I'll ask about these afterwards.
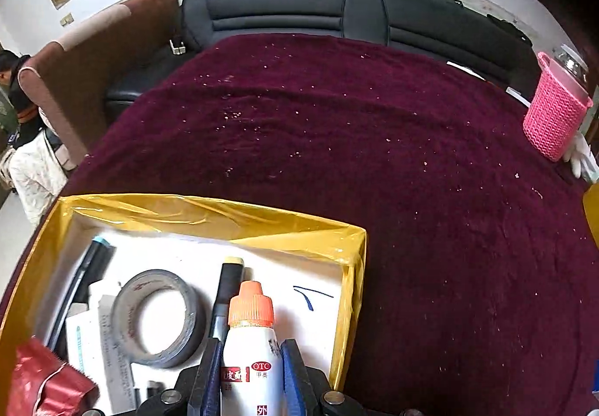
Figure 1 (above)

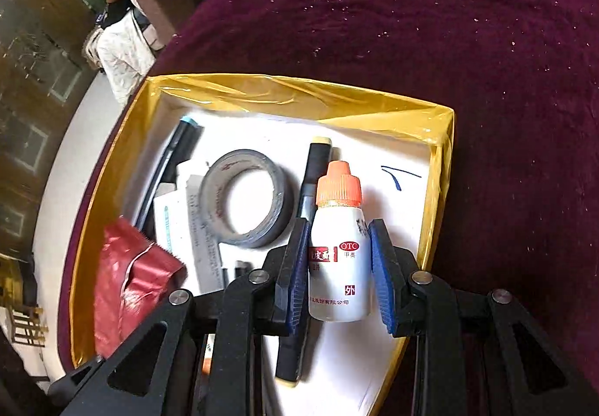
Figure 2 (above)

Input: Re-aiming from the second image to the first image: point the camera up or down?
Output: Up.
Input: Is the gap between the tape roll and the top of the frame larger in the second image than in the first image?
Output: No.
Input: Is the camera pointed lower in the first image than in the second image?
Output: No.
